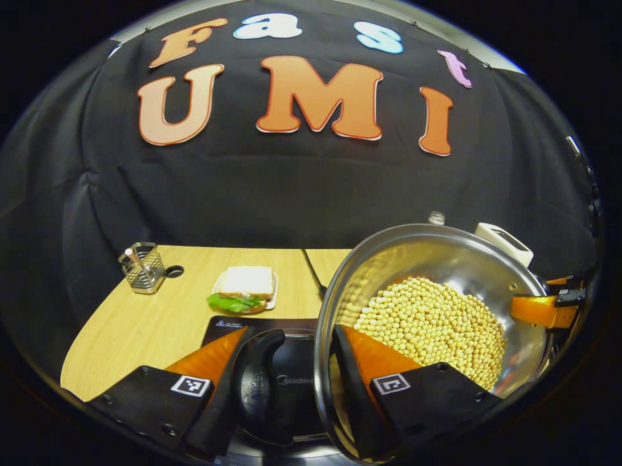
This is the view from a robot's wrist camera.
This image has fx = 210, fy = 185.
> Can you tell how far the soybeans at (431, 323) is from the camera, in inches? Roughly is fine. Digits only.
7
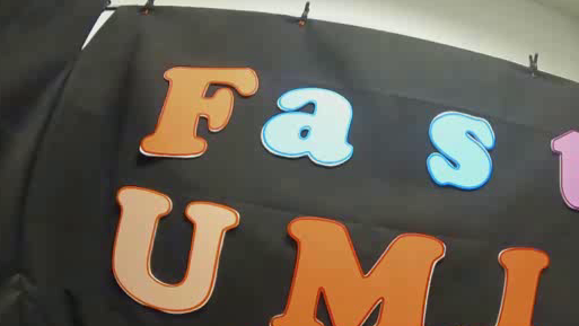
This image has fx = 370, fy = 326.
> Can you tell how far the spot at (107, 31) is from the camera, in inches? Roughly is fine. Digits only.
44
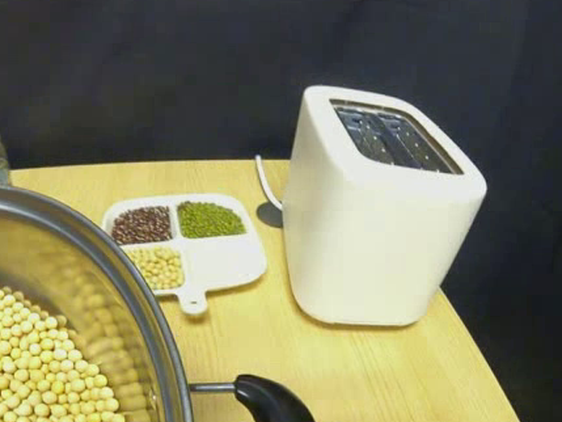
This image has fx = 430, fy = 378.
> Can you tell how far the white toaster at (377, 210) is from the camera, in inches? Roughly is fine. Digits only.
11
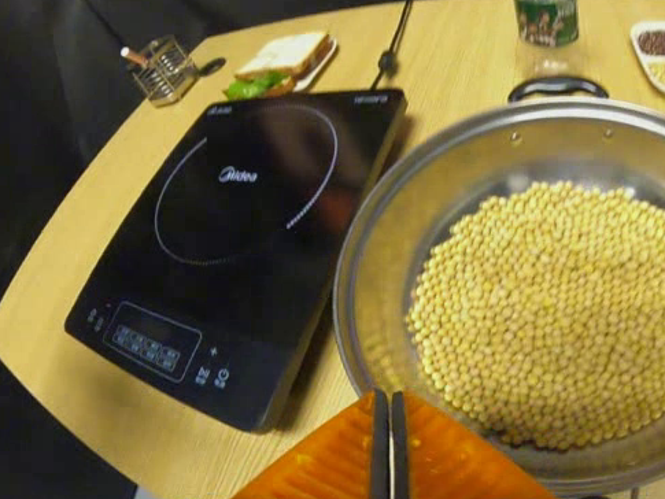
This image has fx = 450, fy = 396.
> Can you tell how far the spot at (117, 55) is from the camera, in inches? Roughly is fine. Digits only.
33
